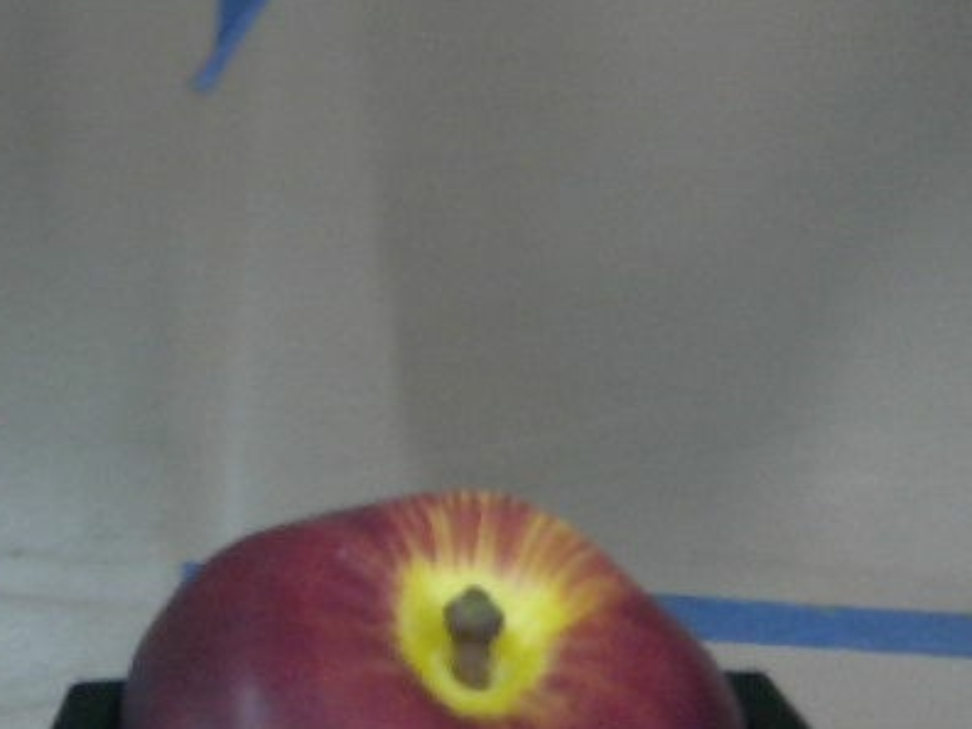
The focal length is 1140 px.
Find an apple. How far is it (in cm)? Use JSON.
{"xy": [398, 698], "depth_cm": 11.8}
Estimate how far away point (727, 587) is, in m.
0.23
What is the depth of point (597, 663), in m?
0.12
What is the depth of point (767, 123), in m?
0.21
